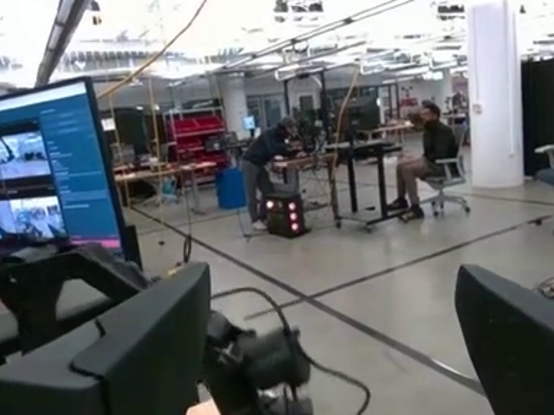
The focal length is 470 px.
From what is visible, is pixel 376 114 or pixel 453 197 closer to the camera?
pixel 376 114

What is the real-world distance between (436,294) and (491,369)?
3.617 meters

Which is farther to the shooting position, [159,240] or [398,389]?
[159,240]

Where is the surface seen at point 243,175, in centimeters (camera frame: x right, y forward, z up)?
(-40.1, 573.0, 38.8)

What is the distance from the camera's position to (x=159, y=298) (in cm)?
8.6

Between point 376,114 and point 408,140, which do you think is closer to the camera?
point 376,114

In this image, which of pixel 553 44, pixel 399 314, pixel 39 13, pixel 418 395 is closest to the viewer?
pixel 418 395

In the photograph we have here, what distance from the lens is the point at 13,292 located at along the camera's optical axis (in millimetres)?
614

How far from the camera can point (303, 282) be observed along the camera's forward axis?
155.24 inches

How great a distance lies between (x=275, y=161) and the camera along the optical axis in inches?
218.47

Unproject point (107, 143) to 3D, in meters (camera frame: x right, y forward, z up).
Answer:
(-0.384, 1.075, 0.145)

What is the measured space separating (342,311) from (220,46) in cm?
344.1

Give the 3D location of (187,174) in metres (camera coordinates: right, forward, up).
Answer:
(-1.127, 5.955, 0.421)

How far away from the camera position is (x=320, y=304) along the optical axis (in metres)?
3.510

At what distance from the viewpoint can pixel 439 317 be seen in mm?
3105

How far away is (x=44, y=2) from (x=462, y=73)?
15.454 feet

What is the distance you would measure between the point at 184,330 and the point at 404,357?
2.825 m

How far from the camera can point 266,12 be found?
17.440ft

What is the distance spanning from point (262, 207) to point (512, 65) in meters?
3.342

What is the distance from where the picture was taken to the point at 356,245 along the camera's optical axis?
4.816 m

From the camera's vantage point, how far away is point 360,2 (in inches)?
209.13

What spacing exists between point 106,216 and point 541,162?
17.391ft

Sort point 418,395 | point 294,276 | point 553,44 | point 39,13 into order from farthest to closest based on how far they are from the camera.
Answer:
point 553,44
point 39,13
point 294,276
point 418,395
